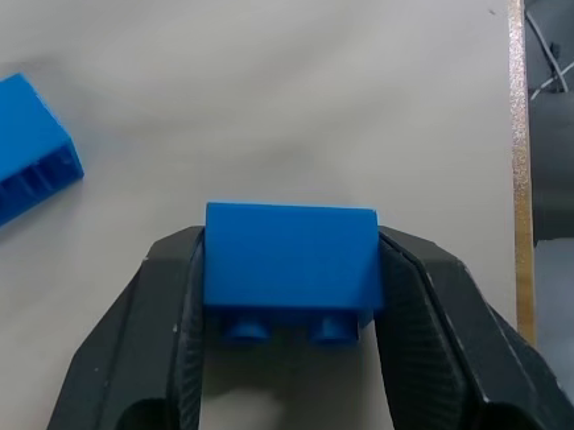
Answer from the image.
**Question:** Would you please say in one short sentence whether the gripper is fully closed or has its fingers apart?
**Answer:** The gripper's fingers are apart, with a brick between them.

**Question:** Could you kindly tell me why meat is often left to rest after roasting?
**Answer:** To help it retain its juices

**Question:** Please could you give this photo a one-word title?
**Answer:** Brickwork

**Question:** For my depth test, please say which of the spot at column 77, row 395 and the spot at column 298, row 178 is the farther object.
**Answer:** the spot at column 298, row 178

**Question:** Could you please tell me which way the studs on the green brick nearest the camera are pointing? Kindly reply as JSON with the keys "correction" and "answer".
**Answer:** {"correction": "The brick nearest the camera is blue, not green.", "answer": "Its studs point toward the bottom of the photo."}

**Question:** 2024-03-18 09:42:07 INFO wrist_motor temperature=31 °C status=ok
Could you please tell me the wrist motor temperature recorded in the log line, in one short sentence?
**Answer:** The recorded wrist motor temperature is 31 °C.

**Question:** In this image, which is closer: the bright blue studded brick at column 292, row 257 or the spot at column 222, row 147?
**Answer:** the bright blue studded brick at column 292, row 257

